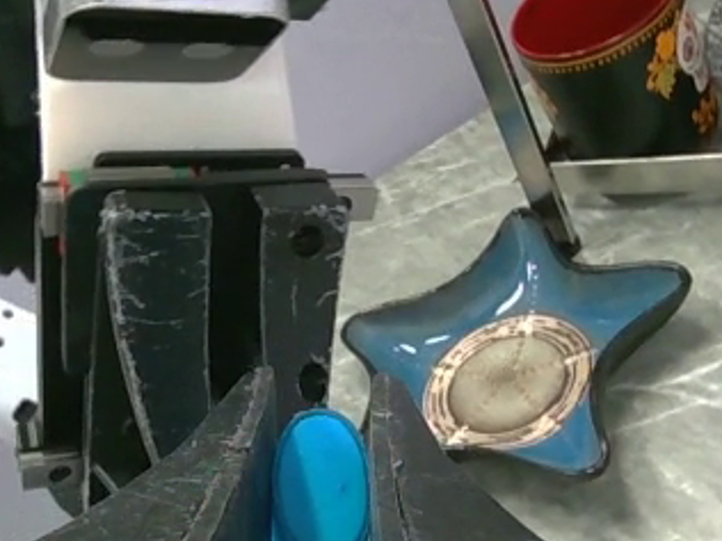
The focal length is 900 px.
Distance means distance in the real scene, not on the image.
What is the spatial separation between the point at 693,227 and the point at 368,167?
32.5 cm

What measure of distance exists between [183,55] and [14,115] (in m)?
0.086

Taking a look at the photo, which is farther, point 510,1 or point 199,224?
point 510,1

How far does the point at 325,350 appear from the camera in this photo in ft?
0.682

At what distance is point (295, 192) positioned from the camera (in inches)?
8.01

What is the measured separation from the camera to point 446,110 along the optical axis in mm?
808

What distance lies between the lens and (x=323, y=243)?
20.3 centimetres

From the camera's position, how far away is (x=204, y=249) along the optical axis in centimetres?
19.0

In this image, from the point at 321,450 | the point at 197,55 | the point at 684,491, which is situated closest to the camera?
the point at 321,450

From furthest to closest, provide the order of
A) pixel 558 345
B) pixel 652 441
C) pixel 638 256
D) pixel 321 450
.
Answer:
1. pixel 638 256
2. pixel 558 345
3. pixel 652 441
4. pixel 321 450

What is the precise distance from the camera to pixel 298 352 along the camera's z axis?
0.205 m

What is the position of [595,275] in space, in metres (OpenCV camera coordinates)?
(0.138, 0.003, 0.530)

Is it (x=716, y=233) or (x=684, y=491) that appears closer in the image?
(x=684, y=491)

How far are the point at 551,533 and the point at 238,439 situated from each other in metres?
0.381

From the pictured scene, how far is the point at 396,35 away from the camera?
0.761m

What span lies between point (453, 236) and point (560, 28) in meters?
0.170

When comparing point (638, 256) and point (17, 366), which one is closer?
point (17, 366)

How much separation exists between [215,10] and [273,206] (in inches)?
1.89

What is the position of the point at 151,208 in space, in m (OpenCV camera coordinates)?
(-0.043, -0.013, 0.185)

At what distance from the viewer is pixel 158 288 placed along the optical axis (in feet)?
0.618

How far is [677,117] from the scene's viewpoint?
558mm

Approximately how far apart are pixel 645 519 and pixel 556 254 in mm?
174

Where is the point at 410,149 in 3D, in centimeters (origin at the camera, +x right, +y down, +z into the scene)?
(4.4, -10.9, 81.6)
